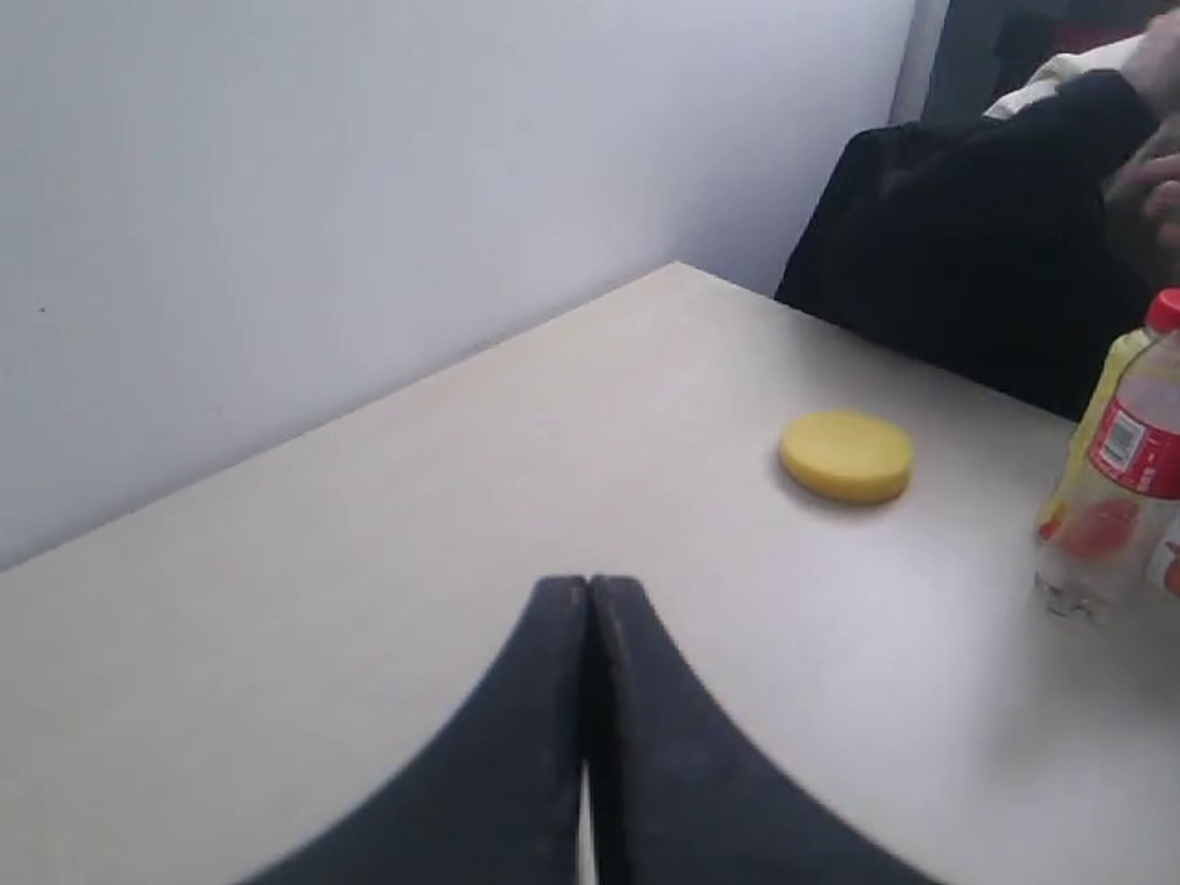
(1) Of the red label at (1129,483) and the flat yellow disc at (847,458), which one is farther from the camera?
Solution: flat yellow disc
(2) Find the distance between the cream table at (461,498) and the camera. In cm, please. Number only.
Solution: 67.2
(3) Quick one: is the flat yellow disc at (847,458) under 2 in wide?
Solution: no
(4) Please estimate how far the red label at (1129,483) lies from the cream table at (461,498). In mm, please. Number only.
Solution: 429
